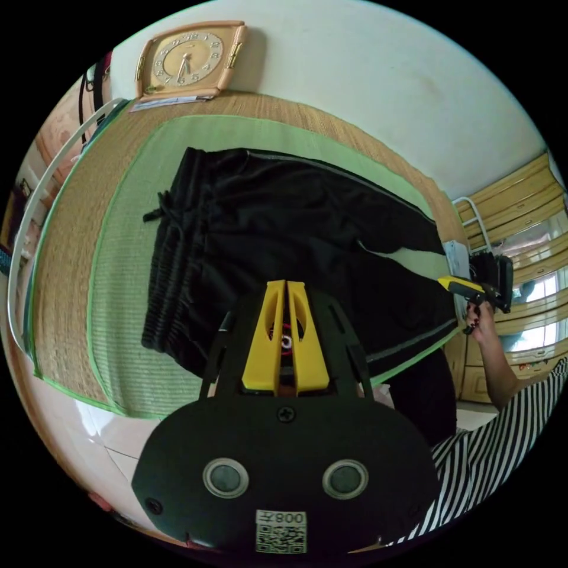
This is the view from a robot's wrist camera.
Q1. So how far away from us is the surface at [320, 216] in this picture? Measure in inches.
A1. 10.5 in.

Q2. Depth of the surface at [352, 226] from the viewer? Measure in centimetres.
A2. 28.6 cm.

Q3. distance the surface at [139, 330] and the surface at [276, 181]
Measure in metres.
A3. 0.321 m.

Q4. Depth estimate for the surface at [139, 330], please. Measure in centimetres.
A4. 16.6 cm.

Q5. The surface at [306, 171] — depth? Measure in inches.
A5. 11.6 in.

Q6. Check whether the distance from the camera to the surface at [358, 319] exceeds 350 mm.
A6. No.

